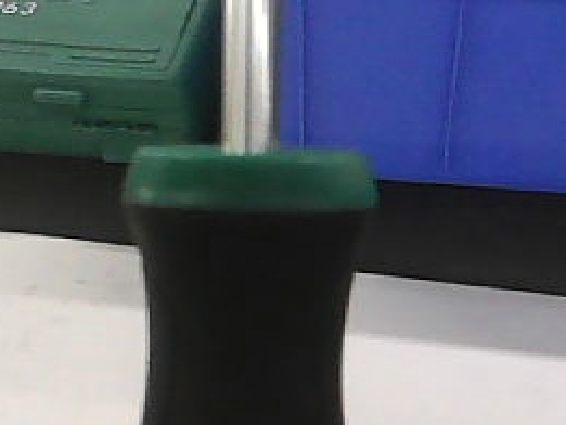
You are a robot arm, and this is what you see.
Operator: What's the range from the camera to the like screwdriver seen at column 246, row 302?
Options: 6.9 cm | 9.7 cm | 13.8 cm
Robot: 9.7 cm
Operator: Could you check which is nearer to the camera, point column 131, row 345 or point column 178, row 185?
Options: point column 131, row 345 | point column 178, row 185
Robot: point column 178, row 185
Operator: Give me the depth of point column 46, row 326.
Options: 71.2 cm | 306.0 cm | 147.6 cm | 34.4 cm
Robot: 71.2 cm
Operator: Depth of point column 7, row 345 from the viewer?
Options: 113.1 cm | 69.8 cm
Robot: 69.8 cm
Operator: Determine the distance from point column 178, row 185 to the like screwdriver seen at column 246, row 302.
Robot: 1.3 cm.
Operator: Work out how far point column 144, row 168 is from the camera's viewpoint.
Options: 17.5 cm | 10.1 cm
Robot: 10.1 cm
